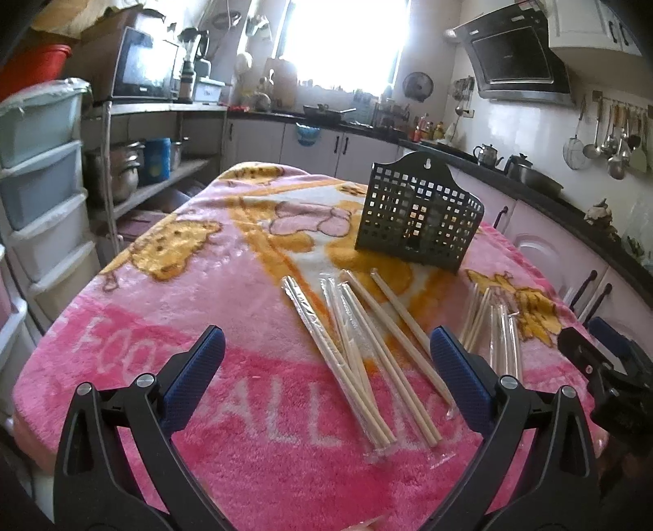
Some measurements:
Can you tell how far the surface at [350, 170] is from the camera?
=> 67.3 inches
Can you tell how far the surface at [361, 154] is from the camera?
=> 64.8 inches
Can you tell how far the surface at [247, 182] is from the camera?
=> 21.6 inches
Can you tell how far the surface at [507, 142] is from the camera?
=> 45.7 inches
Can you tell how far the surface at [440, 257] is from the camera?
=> 14.1 inches
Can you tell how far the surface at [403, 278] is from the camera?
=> 12.5 inches
